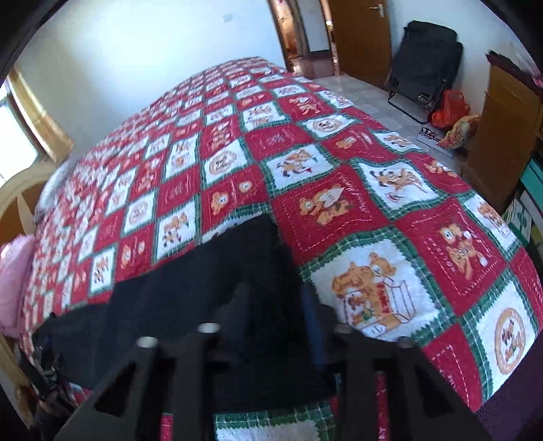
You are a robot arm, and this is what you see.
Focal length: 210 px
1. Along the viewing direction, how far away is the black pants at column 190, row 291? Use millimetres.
165 millimeters
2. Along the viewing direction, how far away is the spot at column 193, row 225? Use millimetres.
257 millimeters
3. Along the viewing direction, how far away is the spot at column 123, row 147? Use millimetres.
608 millimeters
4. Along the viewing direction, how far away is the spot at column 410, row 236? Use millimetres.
135 millimeters
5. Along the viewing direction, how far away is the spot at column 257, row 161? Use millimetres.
286 millimeters
